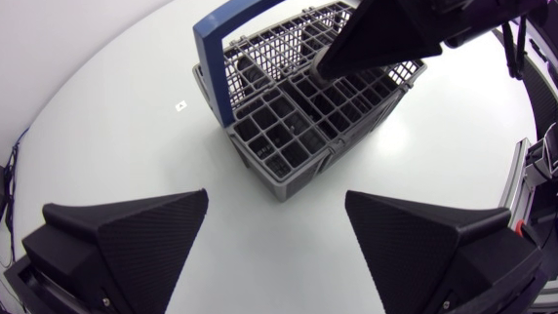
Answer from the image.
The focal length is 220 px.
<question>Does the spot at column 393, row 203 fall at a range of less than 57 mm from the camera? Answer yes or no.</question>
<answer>No.</answer>
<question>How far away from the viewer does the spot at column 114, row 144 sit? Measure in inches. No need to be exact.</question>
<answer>12</answer>
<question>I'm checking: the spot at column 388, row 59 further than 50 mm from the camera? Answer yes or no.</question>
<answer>Yes.</answer>
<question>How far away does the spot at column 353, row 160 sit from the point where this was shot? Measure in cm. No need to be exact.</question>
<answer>29</answer>
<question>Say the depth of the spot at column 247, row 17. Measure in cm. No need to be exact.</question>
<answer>10</answer>
